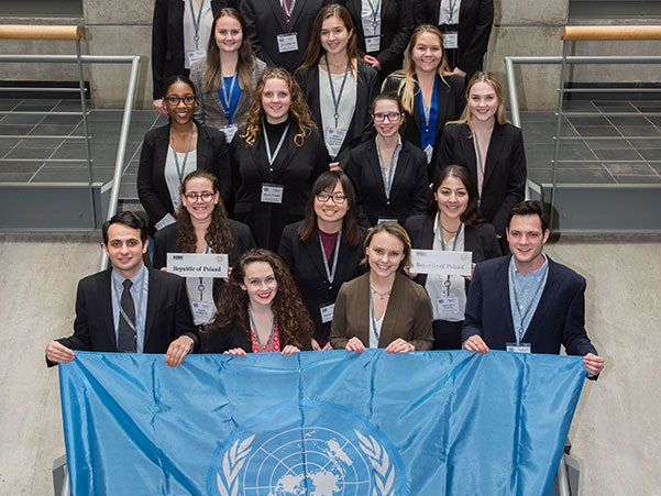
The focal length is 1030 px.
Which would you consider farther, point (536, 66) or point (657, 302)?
point (536, 66)

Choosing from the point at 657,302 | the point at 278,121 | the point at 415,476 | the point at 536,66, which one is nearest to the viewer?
the point at 415,476

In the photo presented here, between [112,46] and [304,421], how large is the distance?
5.77m

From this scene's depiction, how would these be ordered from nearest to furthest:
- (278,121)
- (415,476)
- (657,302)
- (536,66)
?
(415,476) < (278,121) < (657,302) < (536,66)

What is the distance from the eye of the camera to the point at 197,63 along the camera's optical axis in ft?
20.9

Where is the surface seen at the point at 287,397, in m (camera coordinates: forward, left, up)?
(4.83, 0.20, -0.70)

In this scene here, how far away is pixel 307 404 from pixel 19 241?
3.45 metres

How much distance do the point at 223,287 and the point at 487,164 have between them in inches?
70.7

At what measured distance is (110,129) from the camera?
875 cm

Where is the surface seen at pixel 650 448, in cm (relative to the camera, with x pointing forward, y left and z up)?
(634, -198, -124)

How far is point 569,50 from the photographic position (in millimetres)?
9655

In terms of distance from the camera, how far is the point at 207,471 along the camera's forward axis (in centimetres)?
472

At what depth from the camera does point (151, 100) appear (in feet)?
31.2

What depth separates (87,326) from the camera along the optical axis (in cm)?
503

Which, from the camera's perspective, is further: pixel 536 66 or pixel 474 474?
pixel 536 66

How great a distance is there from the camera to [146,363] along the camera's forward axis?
4848mm

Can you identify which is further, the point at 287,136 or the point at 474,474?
the point at 287,136

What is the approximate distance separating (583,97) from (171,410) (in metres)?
6.01

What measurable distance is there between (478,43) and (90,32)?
4113mm

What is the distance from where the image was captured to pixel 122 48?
376 inches

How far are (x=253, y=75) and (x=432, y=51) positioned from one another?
3.62 feet

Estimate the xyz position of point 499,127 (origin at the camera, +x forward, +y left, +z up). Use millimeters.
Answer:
(5941, -980, 700)

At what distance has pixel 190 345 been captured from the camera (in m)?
4.91
